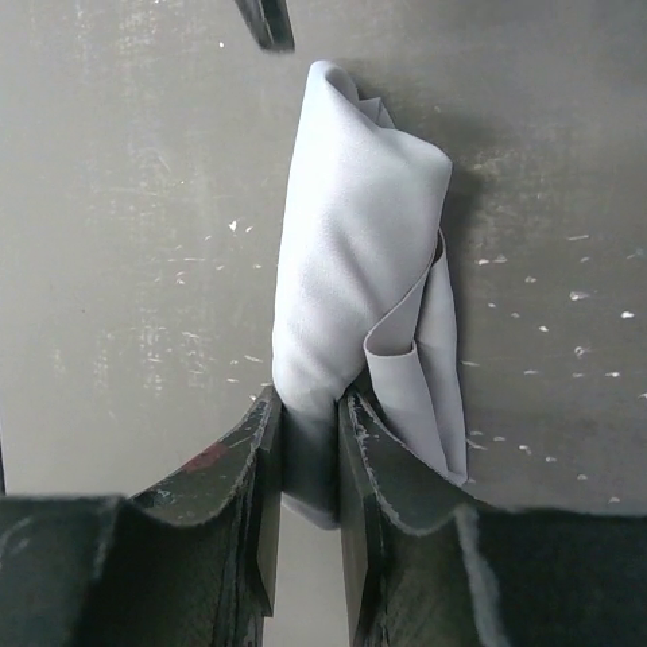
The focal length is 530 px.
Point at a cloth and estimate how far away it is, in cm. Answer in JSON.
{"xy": [363, 295], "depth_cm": 12.3}
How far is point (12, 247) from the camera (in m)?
0.217
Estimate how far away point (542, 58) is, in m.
0.124
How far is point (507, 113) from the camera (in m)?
0.129
